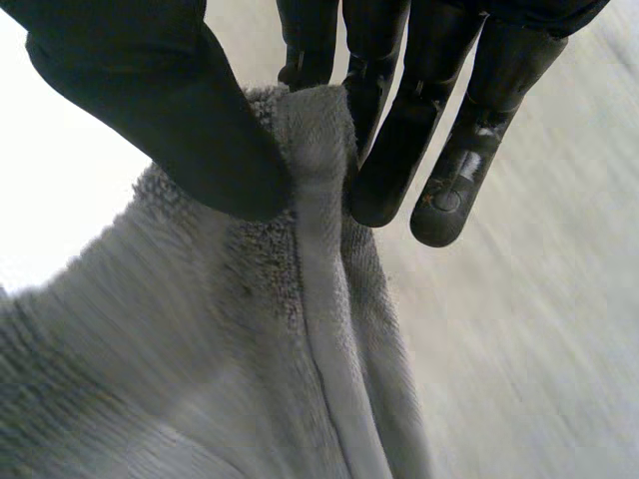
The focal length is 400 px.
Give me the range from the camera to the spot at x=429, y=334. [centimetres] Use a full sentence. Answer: The spot at x=429, y=334 appears at a camera distance of 58.8 centimetres.
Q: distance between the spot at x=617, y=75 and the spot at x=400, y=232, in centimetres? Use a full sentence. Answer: The segment joining the spot at x=617, y=75 and the spot at x=400, y=232 has a length of 34.4 centimetres.
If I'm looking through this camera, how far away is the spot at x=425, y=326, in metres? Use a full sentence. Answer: The camera sees the spot at x=425, y=326 at a depth of 0.589 metres.
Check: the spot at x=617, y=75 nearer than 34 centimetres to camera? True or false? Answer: False.
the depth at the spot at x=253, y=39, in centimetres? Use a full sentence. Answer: From the viewpoint of this photo, the spot at x=253, y=39 is 63.2 centimetres away.
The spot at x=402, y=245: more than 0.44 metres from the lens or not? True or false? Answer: True.
